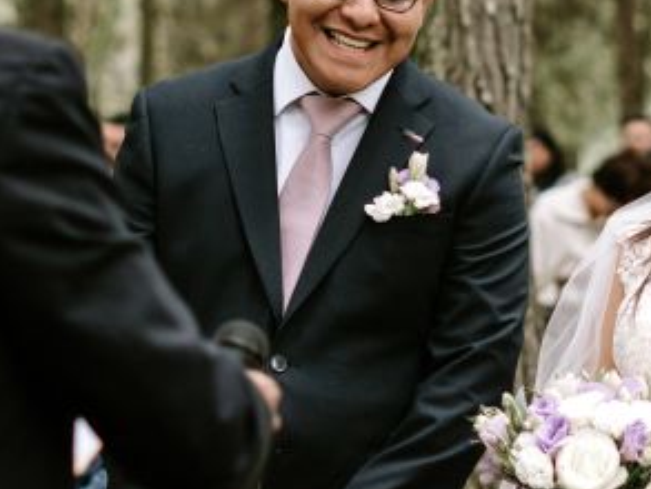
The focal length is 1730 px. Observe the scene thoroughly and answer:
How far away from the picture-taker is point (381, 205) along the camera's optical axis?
379 cm

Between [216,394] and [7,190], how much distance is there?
1.33 ft

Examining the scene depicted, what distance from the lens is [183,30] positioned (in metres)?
23.6

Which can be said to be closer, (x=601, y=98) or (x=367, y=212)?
(x=367, y=212)

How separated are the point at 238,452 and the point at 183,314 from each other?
21cm

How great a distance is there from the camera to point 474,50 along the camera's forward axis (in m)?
6.61

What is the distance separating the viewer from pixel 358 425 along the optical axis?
149 inches

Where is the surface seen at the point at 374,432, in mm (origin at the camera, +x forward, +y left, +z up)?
(3810, -107, -411)

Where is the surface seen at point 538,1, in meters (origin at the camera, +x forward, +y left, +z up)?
(22.84, -2.81, 3.20)

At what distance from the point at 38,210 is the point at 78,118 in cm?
16

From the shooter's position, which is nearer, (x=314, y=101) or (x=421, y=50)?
(x=314, y=101)

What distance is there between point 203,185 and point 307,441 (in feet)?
2.03

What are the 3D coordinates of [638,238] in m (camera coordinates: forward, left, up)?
(4.62, -0.83, 0.02)

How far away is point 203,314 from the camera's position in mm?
3862

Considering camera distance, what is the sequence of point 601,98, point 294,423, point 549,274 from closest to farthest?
1. point 294,423
2. point 549,274
3. point 601,98

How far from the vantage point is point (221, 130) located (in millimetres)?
3929

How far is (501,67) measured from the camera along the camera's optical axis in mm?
6625

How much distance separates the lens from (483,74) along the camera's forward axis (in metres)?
6.62

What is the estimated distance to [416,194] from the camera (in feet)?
12.4

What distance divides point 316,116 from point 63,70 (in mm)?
1683

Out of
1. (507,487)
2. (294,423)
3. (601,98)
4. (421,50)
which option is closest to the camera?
(294,423)

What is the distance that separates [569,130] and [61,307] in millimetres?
21297

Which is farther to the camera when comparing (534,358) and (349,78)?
(534,358)
